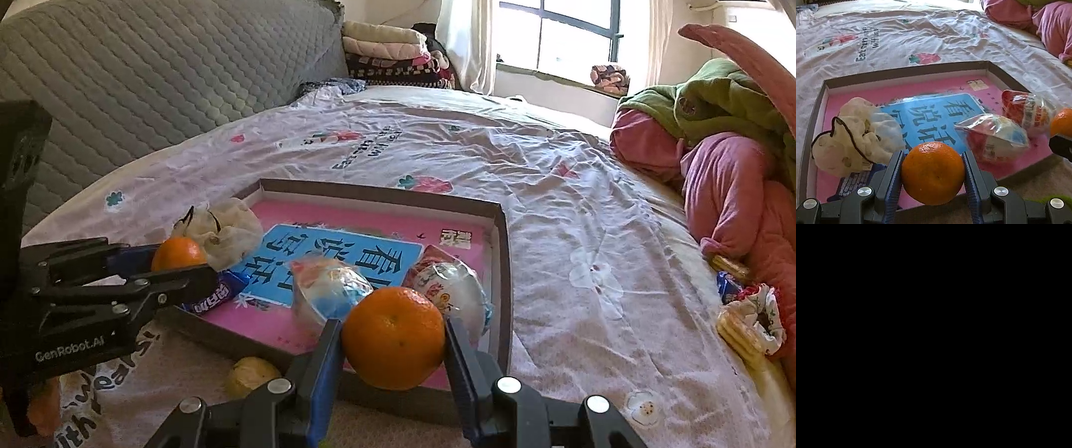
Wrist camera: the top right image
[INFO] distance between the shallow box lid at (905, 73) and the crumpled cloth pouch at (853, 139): 19 centimetres
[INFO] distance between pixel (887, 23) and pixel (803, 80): 40 centimetres
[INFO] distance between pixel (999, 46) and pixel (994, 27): 20 centimetres
